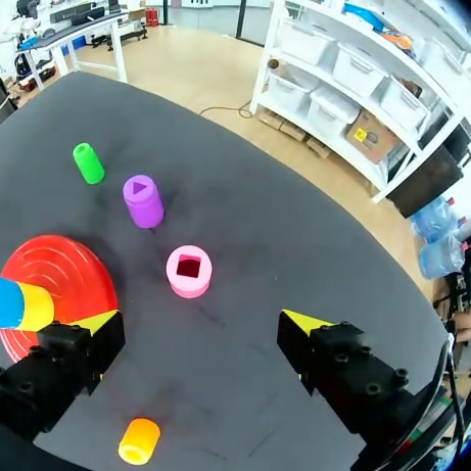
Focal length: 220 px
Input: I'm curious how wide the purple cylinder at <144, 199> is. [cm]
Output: Approximately 3.3 cm.
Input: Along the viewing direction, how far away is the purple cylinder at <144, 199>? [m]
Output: Approximately 0.185 m.
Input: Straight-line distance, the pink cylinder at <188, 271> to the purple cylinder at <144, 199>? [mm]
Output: Approximately 75 mm.
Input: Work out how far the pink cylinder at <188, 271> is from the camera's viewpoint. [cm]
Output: Approximately 16.9 cm.
